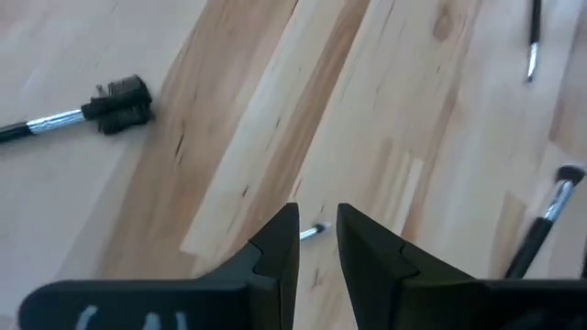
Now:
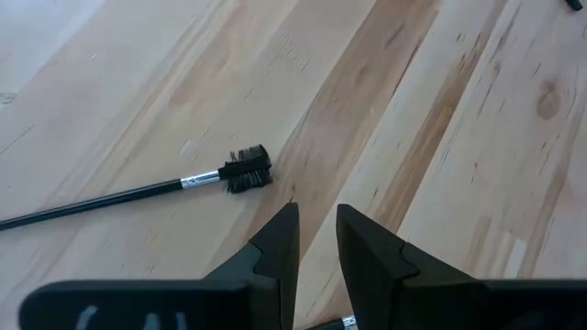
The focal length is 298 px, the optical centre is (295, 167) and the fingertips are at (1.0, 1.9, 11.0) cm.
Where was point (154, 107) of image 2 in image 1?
out of view
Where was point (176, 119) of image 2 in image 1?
[8, 43]
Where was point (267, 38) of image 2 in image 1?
out of view
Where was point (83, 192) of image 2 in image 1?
out of view
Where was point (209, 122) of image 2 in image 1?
[59, 47]
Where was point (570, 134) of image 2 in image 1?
[460, 56]
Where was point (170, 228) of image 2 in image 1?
[25, 184]
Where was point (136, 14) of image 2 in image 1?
out of view
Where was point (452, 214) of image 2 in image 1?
[357, 140]
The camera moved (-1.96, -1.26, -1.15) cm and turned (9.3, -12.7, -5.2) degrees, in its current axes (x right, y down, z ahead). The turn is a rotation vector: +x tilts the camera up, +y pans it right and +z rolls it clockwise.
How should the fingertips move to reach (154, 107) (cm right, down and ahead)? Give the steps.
Match in image 1: out of view, so can't triangulate
Depth ≈ 16.7 cm
Right of the camera = (x - centre x) · depth / focal length = (154 - 295) · 16.7 / 298 = -7.9 cm
Down from the camera = (y - centre y) · depth / focal length = (107 - 167) · 16.7 / 298 = -3.4 cm
From the fingertips = (right, down, depth) - fingertips = (-7.9, -3.4, 16.7) - (1.0, 1.9, 11.0) = (-8.9, -5.3, 5.7) cm
Would the fingertips close on that exact spot? no
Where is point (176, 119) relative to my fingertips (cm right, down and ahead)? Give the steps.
Match in image 1: (8, 43)
Lens distortion: small
With the camera's turn undone = (8, 43) rotated by (-9.3, 12.7, 5.2) degrees = (132, 93)
Shift in x = 132 - 176 = -44 px
Pixels from centre = 132 - 295 = -163 px
Depth = (focal length · move right - pixels from centre · move ahead) / shift = (298 · (-1.96) - (-163) · (-1.15)) / (-44) = (-584.08 - 187.45) / (-44) = -771.53 / (-44) = 17.5 cm
Right of the camera = (x - centre x) · depth / focal length = (176 - 295) · 17.5 / 298 = -7.0 cm
Down from the camera = (y - centre y) · depth / focal length = (119 - 167) · 17.5 / 298 = -2.8 cm
From the fingertips = (right, down, depth) - fingertips = (-7.0, -2.8, 17.5) - (1.0, 1.9, 11.0) = (-8.0, -4.7, 6.5) cm
Would the fingertips close on that exact spot? no
